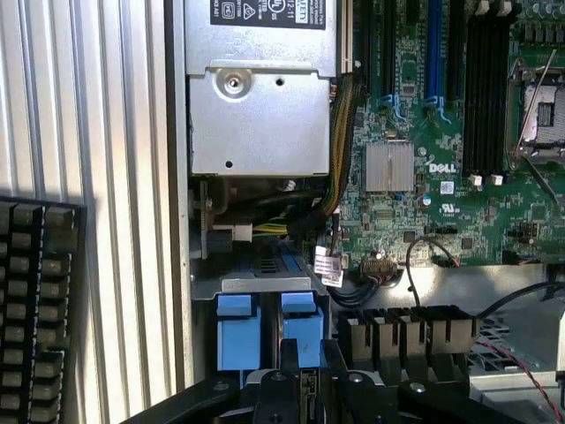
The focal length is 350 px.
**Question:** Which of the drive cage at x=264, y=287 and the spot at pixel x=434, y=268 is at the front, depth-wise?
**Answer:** drive cage at x=264, y=287

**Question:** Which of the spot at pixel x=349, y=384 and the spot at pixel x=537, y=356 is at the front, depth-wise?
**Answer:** spot at pixel x=349, y=384

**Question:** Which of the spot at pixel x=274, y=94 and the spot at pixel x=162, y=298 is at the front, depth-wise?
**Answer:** spot at pixel x=274, y=94

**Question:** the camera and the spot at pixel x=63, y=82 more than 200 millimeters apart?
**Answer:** Yes

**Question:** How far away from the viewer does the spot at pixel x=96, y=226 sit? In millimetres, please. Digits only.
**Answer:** 310

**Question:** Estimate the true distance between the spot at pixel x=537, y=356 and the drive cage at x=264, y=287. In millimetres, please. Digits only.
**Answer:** 244

